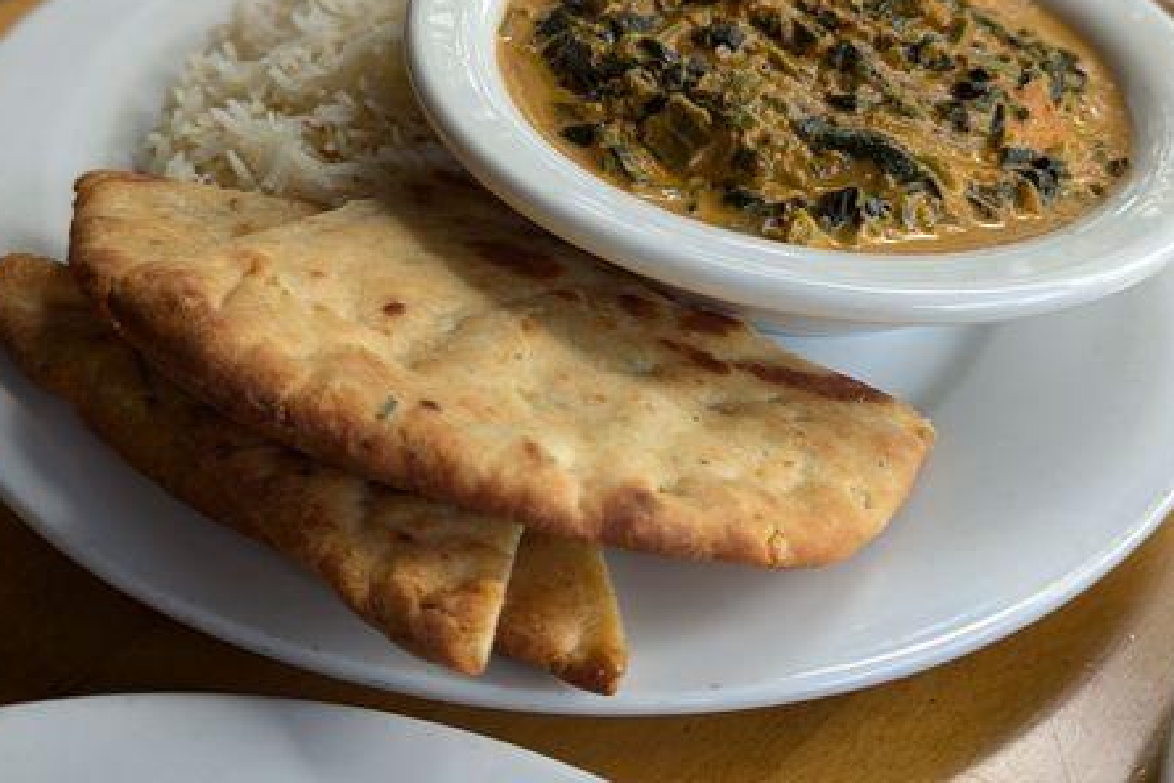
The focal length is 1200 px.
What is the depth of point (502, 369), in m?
0.19
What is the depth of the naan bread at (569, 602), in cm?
17.7
